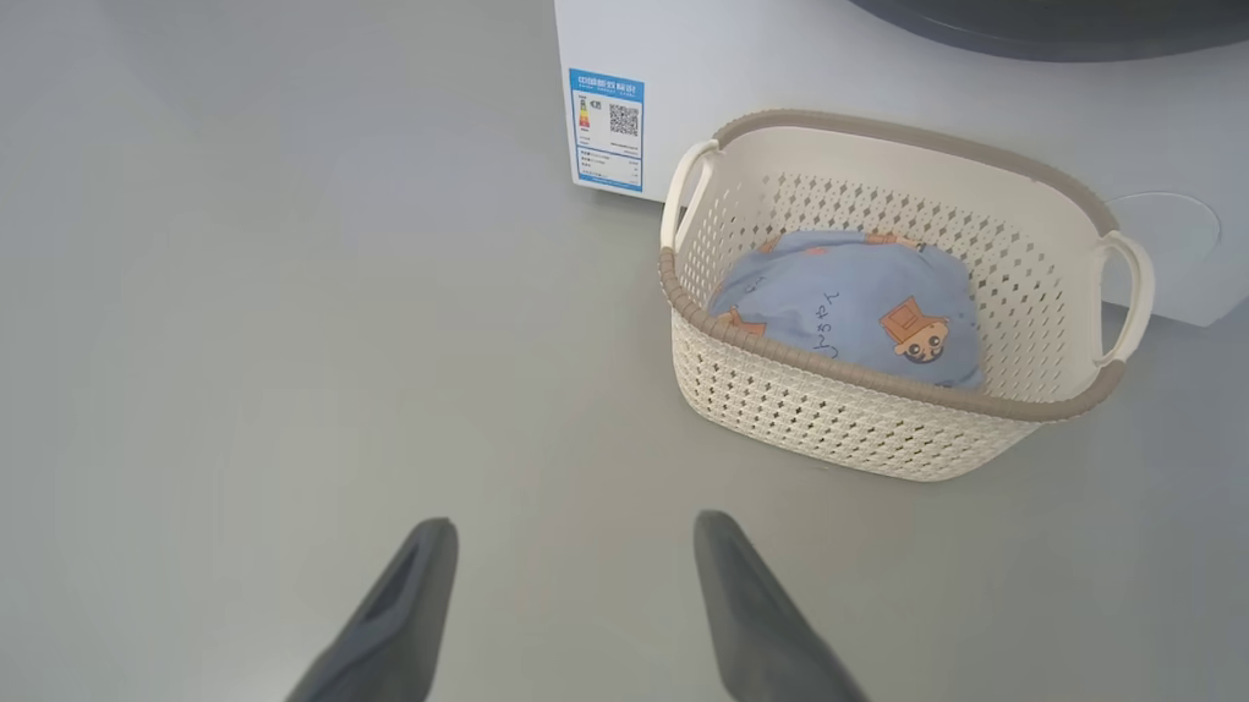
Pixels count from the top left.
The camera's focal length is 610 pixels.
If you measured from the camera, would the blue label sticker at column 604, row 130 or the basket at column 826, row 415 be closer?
the basket

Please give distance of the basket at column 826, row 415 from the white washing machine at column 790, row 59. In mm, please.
250 mm

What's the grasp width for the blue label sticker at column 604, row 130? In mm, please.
64 mm

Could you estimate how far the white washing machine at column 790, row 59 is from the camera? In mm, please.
414 mm

